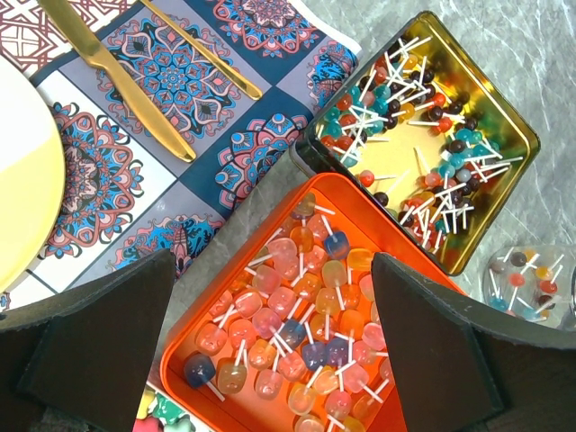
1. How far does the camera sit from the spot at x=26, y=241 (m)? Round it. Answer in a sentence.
The spot at x=26, y=241 sits about 0.23 m away.
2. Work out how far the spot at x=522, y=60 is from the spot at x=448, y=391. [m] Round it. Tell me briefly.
roughly 0.46 m
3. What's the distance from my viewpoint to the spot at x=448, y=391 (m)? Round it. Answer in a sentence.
The camera is 0.08 m from the spot at x=448, y=391.
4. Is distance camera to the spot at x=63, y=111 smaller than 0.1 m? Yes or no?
no
